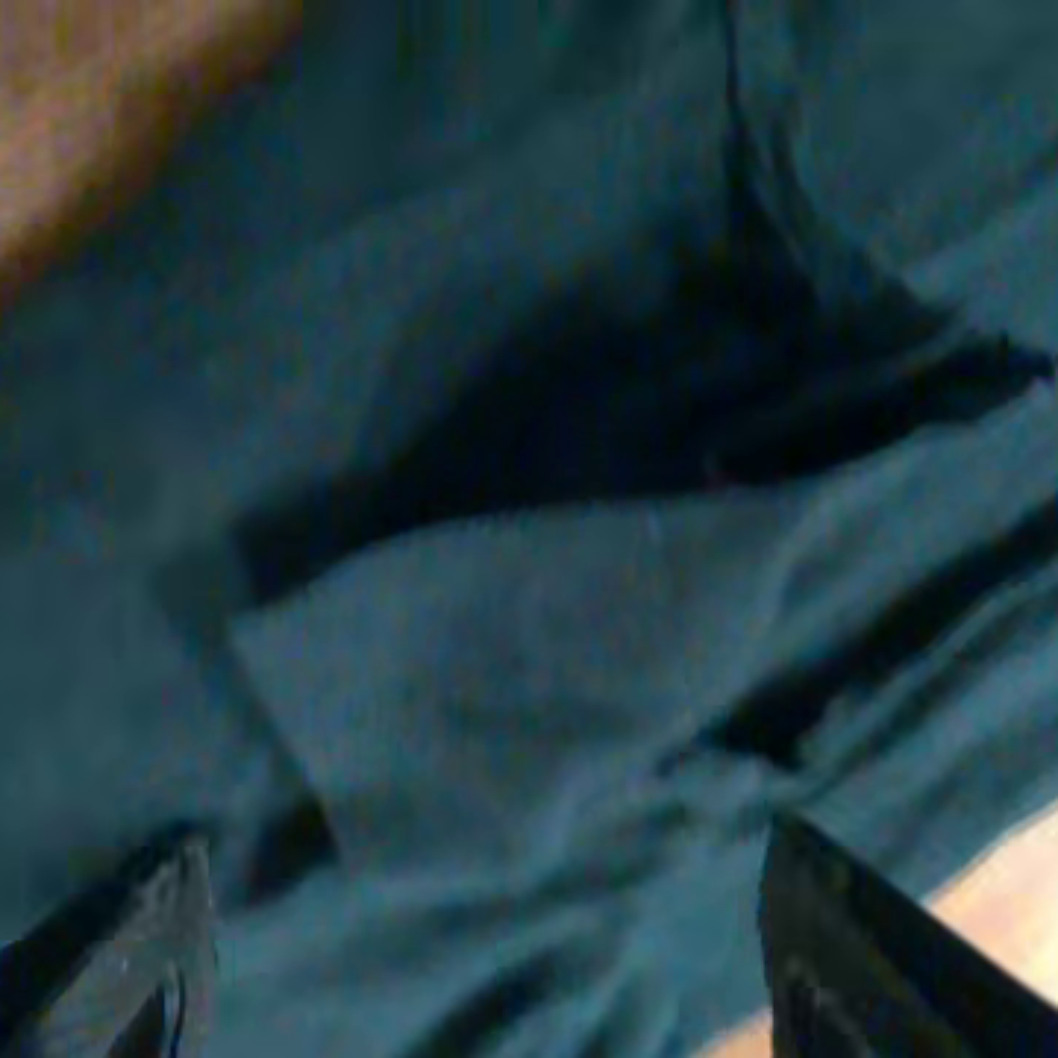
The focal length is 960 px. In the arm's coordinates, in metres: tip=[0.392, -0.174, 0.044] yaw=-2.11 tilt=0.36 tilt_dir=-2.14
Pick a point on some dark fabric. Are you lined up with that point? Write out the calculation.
Dark fabric: pixel (168, 592)
Going straight down, the gripper lands at: (367, 623)
Gap right in the picture ≈ -0.026 m
Gap up in the picture ≈ 0.008 m
Picture right, in the arm's axes = (cos(yaw), sin(yaw)) = (cos(-2.11), sin(-2.11)) = (-0.513, -0.858)
Picture up, in the arm's axes = (-sin(yaw), cos(yaw)) = (0.858, -0.513)
Move = gap right × picture right + gap up × picture up = -0.026 × (-0.513, -0.858) + 0.008 × (0.858, -0.513) = (0.020, 0.018) m
Goal = tip + move = (0.392, -0.174) + (0.020, 0.018) = (0.412, -0.156) m
Length of the move = √(0.020² + 0.018²) = 0.027 m
Lined up (within 0.02 m)? 0.027 ≥ 0.02, so no
